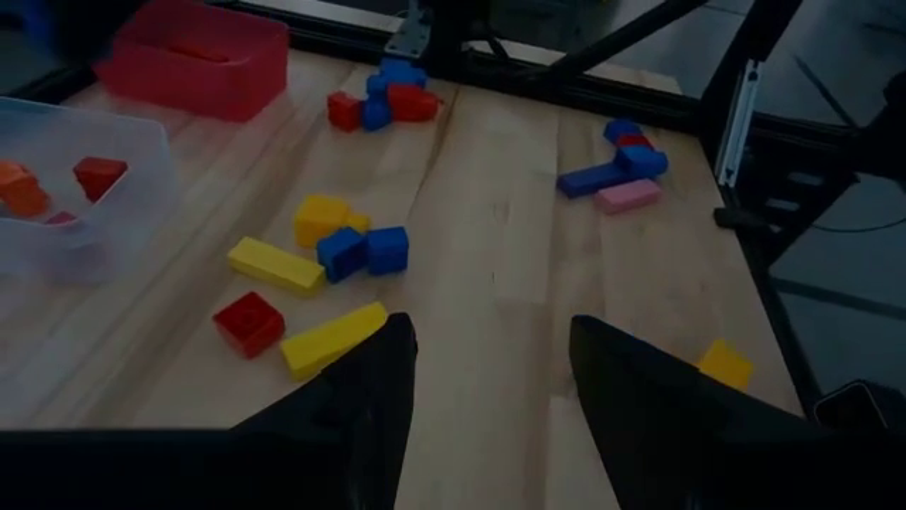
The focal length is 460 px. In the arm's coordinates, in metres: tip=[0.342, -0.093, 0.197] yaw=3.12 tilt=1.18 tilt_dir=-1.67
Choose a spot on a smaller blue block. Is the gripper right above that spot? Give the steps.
Smaller blue block: pixel (640, 160)
Going straight down, the gripper lands: below the picture
Offset right in the picture ≈ 0.217 m
Offset up in the picture ≈ 0.367 m
Picture right, in the arm's axes = (cos(yaw), sin(yaw)) = (cos(3.12), sin(3.12)) = (-1.000, 0.022)
Picture up, in the arm's axes = (-sin(yaw), cos(yaw)) = (-0.022, -1.000)
Move = offset right × picture right + offset up × picture up = 0.217 × (-1.000, 0.022) + 0.367 × (-0.022, -1.000) = (-0.225, -0.362) m
Goal = tip + move = (0.342, -0.093) + (-0.225, -0.362) = (0.117, -0.455) m
Length of the move = √((-0.225)² + (-0.362)²) = 0.426 m
Lined up (within 0.02 m)? 0.426 ≥ 0.02, so no
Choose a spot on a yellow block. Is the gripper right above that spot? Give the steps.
Yellow block: pixel (259, 259)
Going straight down, the gripper lands: below the picture
Offset right in the picture ≈ -0.132 m
Offset up in the picture ≈ 0.189 m
Picture right, in the arm's axes = (cos(yaw), sin(yaw)) = (cos(3.12), sin(3.12)) = (-1.000, 0.022)
Picture up, in the arm's axes = (-sin(yaw), cos(yaw)) = (-0.022, -1.000)
Move = offset right × picture right + offset up × picture up = -0.132 × (-1.000, 0.022) + 0.189 × (-0.022, -1.000) = (0.128, -0.192) m
Goal = tip + move = (0.342, -0.093) + (0.128, -0.192) = (0.470, -0.285) m
Length of the move = √(0.128² + (-0.192)²) = 0.231 m
Lined up (within 0.02 m)? 0.231 ≥ 0.02, so no
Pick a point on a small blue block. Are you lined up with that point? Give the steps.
Small blue block: pixel (341, 248)
Going straight down, the gripper lands: below the picture
Offset right in the picture ≈ -0.070 m
Offset up in the picture ≈ 0.192 m
Picture right, in the arm's axes = (cos(yaw), sin(yaw)) = (cos(3.12), sin(3.12)) = (-1.000, 0.022)
Picture up, in the arm's axes = (-sin(yaw), cos(yaw)) = (-0.022, -1.000)
Move = offset right × picture right + offset up × picture up = -0.070 × (-1.000, 0.022) + 0.192 × (-0.022, -1.000) = (0.066, -0.194) m
Goal = tip + move = (0.342, -0.093) + (0.066, -0.194) = (0.408, -0.287) m
Length of the move = √(0.066² + (-0.194)²) = 0.205 m
Lined up (within 0.02 m)? 0.205 ≥ 0.02, so no
